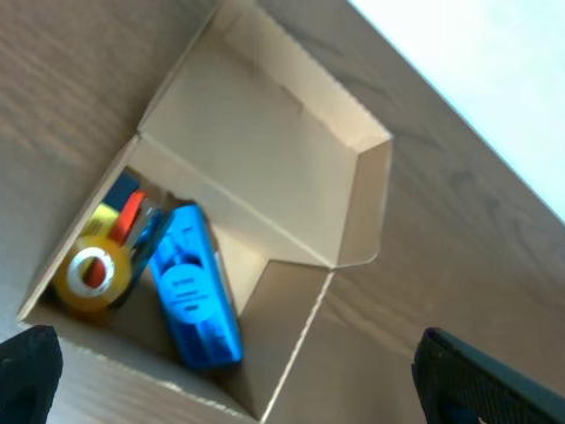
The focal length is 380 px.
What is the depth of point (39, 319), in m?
0.241
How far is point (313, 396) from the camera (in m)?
0.428
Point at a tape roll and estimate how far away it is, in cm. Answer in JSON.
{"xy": [86, 296], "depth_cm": 28.9}
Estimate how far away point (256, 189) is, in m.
0.293
